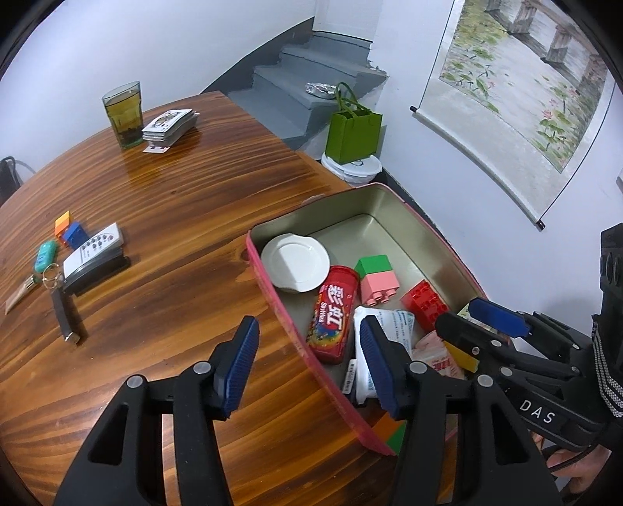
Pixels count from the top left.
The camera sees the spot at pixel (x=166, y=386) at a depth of 2.6 in.
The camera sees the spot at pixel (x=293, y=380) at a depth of 7.5 in.
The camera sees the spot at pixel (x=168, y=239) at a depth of 10.0 in.
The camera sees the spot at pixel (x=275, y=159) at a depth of 14.3 in.
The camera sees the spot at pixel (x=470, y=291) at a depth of 8.3 in.
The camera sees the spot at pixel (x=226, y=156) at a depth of 14.0 in.
